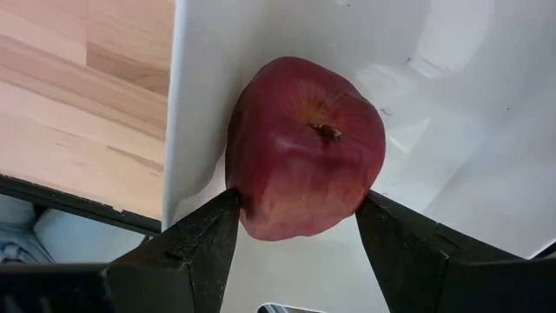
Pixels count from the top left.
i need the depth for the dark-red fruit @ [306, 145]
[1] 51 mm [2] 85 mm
[2] 85 mm
